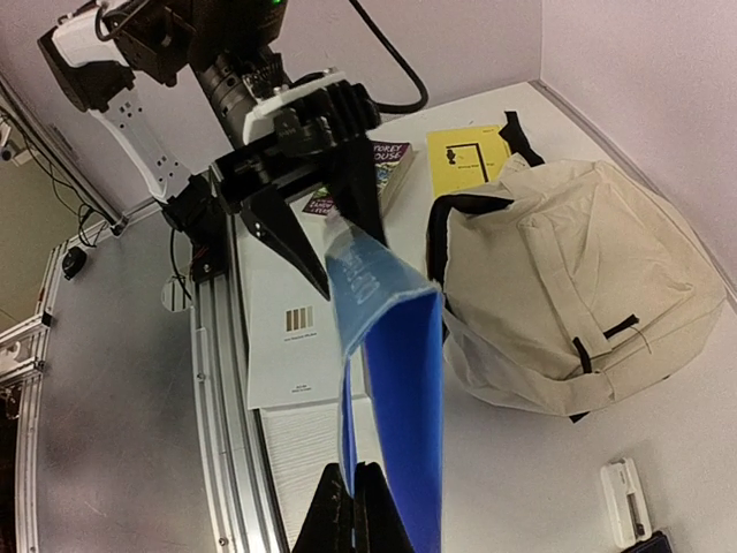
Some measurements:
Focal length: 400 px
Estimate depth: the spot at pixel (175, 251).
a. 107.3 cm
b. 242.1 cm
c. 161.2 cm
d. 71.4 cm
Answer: d.
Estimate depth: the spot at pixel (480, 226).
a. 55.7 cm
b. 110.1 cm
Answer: a.
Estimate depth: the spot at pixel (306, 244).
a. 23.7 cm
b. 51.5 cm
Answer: a.
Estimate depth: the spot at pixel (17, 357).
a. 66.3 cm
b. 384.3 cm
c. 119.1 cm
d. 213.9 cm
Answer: a.
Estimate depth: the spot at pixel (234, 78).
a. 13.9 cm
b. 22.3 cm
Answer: b.
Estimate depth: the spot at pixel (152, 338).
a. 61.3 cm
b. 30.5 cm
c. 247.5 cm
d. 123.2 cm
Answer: a.
